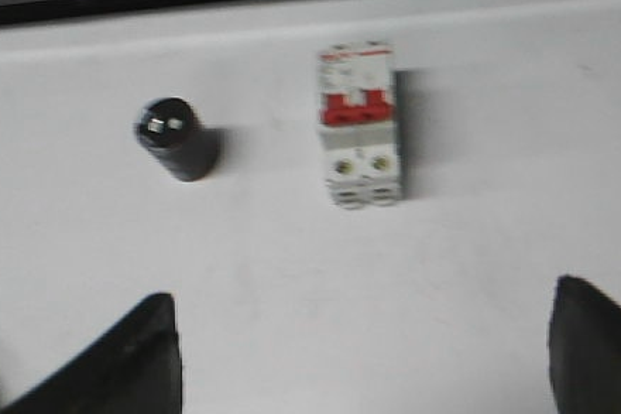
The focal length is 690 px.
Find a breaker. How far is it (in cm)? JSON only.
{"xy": [357, 115], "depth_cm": 30.5}
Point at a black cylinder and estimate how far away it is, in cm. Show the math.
Position in the image: (170, 130)
Edge pixels: (158, 159), (197, 119)
Apparent size = √((197 − 158)² + (159 − 119)²) = 56 px
True size ≈ 2.8 cm
Depth = focal length × true size ÷ apparent size = 690 × 2.8 ÷ 56 = 34.5 cm
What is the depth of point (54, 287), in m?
0.36
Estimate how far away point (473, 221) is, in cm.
35.6
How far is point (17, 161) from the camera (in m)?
0.39
